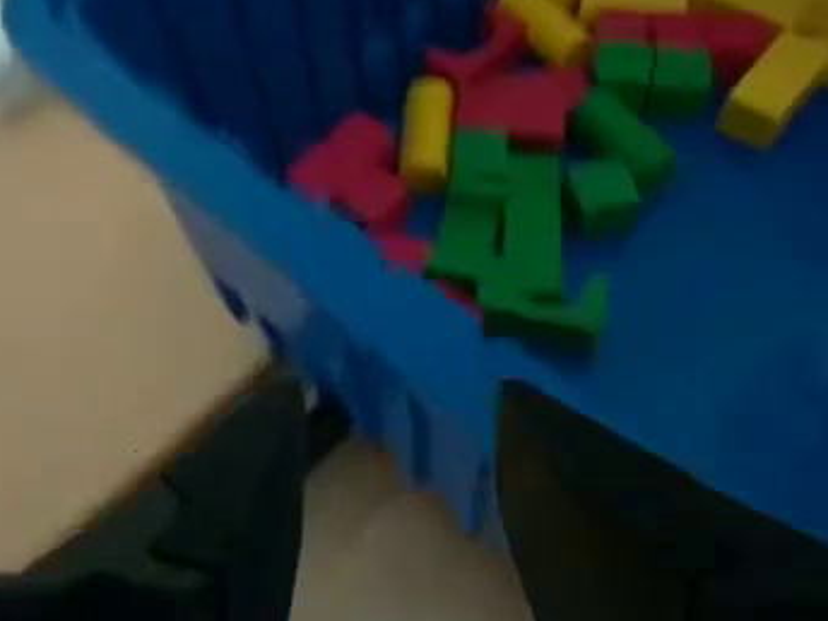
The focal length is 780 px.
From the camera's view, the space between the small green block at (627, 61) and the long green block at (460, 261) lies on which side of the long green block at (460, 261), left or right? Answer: right
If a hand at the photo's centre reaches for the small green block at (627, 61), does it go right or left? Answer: right
